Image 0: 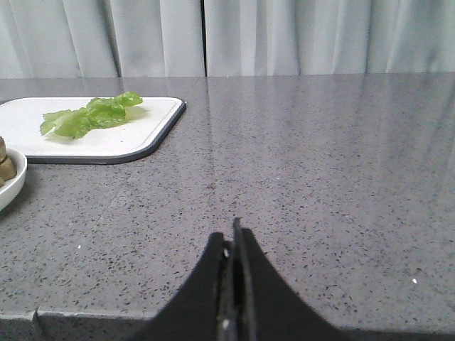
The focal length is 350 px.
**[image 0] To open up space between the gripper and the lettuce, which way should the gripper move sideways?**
right

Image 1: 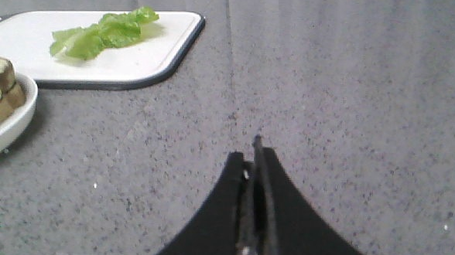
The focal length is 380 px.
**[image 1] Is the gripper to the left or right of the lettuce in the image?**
right

